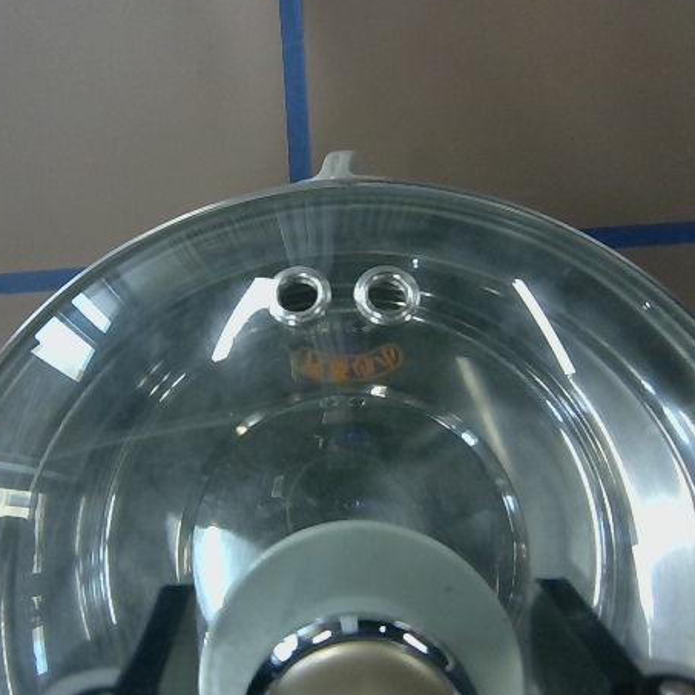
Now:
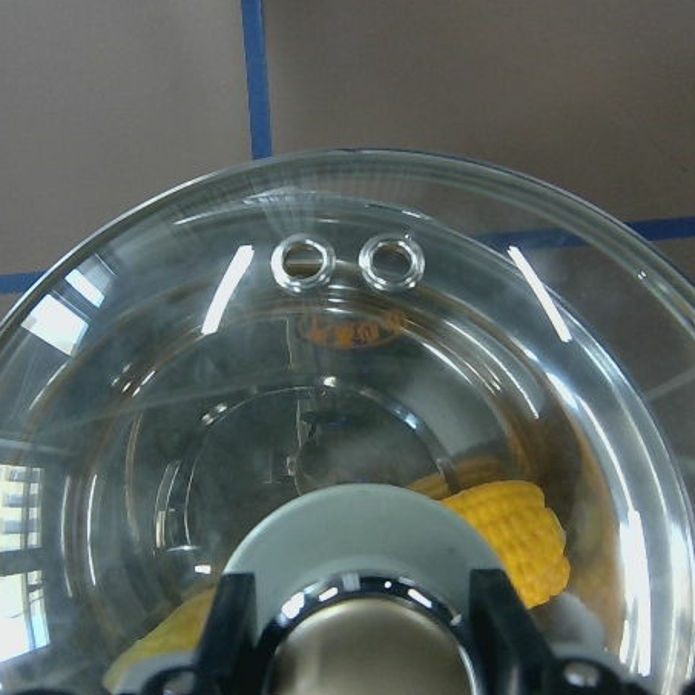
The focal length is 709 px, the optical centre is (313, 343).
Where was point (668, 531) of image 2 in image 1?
out of view
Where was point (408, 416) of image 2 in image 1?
[465, 433]
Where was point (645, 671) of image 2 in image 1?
out of view
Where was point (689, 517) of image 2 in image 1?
out of view
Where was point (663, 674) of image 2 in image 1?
out of view
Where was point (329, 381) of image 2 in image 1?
[376, 392]
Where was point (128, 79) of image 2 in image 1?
[154, 62]
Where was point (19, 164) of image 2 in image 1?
[35, 154]
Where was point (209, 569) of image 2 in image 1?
hidden
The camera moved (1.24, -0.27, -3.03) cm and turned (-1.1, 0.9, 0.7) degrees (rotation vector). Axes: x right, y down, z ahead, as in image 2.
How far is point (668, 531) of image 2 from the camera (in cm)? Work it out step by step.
Same point in image 1: out of view, so can't triangulate
Estimated depth ≈ 22.5 cm
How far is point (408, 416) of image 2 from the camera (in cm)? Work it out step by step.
Same point in image 1: (465, 433)
Lens distortion: small
Corrected for the turn = (465, 433) rotated by (1.1, -0.9, -0.7) degrees = (454, 417)
Disparity in x = 454 - 408 = 46 px
Pixels from centre = 454 - 313 = 141 px
Depth = (focal length × move right - pixels from centre × move ahead) / disparity = (709 × 1.24 - 141 × (-3.03)) / 46 = (879.16 - (-427.23)) / 46 = 1306.39 / 46 = 28.4 cm
